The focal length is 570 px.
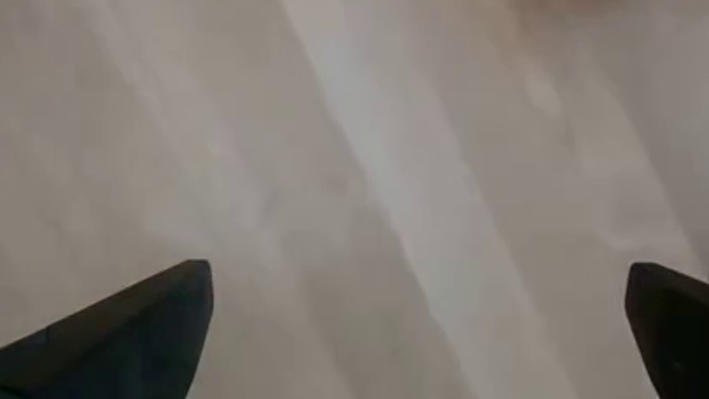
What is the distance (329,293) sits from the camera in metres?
0.24

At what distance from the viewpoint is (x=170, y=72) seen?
0.774 feet

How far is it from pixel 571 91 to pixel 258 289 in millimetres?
180

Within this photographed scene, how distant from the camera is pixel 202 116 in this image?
0.776ft

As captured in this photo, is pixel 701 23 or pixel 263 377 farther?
pixel 701 23

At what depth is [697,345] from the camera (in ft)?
0.28

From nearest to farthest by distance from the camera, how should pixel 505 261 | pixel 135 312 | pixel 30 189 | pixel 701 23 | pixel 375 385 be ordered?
pixel 135 312 < pixel 30 189 < pixel 375 385 < pixel 505 261 < pixel 701 23

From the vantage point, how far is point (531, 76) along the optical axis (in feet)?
0.91

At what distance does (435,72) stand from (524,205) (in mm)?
75

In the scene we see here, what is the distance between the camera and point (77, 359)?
68 mm

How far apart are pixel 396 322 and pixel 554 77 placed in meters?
0.14

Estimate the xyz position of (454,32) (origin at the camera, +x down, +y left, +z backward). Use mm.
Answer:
(-80, -48, -269)

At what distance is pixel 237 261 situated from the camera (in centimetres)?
23.2

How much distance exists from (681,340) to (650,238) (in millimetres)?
214

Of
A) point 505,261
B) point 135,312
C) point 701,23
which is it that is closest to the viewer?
point 135,312

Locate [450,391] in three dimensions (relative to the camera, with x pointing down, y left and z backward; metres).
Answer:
(0.083, -0.042, -0.245)

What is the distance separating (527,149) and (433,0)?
85 millimetres

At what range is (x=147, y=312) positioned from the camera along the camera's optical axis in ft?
0.27

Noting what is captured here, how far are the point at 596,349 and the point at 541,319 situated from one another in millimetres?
32

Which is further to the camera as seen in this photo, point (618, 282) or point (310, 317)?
point (618, 282)

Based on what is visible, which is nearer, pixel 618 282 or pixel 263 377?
pixel 263 377

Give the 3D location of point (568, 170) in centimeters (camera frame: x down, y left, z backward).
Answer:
(-1.4, -10.4, -27.4)

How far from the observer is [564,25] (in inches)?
11.20
